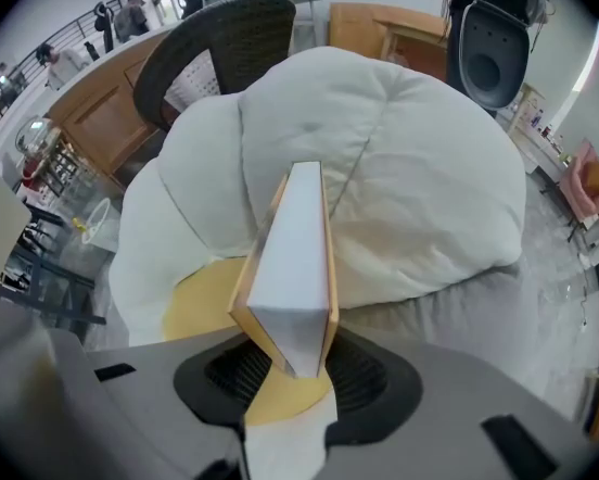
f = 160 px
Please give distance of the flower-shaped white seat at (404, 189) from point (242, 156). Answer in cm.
roughly 26.2 cm

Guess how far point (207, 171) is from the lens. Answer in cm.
Estimated at 28.7 cm.

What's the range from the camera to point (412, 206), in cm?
It's roughly 15.9 cm from the lens.

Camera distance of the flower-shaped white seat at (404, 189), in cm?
Close to 16.2 cm.

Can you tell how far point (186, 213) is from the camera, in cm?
34.0 cm or so.

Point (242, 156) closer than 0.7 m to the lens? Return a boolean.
true

